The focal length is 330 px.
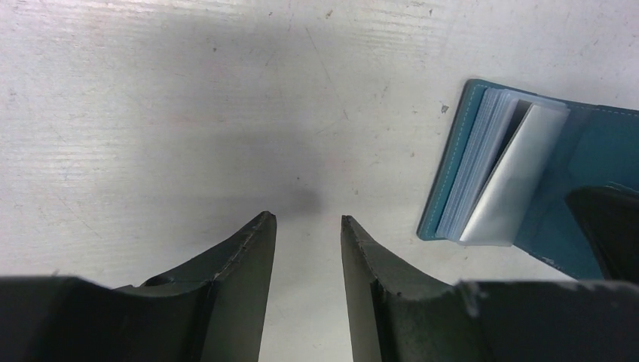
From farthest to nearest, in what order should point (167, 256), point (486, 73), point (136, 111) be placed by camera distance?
point (486, 73) > point (167, 256) > point (136, 111)

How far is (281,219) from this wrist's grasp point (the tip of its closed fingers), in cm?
2.9

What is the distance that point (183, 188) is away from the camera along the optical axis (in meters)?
0.150

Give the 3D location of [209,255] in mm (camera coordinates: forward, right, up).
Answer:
(94, -31, -20)

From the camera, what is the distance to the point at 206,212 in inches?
6.24

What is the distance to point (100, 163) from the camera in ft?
0.439

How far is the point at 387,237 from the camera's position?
0.208 m

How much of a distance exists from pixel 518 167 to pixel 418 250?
0.270 feet

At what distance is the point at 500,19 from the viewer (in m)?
0.177

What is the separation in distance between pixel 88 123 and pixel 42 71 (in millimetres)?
22

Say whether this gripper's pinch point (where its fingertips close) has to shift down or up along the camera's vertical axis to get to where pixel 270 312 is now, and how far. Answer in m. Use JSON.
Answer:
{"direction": "down", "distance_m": 0.060}

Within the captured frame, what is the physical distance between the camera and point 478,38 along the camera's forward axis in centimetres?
17.6

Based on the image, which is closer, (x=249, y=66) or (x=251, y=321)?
(x=251, y=321)

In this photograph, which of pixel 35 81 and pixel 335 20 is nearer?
pixel 35 81

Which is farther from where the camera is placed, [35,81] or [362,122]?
[362,122]

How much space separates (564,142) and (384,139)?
0.409 feet

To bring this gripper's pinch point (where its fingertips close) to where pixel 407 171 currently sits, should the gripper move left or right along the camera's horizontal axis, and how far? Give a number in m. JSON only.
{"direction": "right", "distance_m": 0.058}

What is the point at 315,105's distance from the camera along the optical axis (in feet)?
0.517

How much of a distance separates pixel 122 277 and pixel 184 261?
1.13 inches

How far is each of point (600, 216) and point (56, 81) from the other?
0.251m

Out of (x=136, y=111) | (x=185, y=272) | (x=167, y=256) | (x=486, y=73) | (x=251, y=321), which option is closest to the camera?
(x=185, y=272)

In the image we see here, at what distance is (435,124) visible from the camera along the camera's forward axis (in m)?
0.188

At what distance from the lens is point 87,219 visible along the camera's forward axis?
14.0 centimetres

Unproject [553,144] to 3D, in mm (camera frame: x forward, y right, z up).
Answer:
(208, 152, 26)

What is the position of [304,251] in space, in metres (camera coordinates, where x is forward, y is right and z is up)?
(0.189, -0.007, -0.038)

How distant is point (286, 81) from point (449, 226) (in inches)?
5.48

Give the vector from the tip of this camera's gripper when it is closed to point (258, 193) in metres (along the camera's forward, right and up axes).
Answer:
(0.015, -0.025, 0.013)
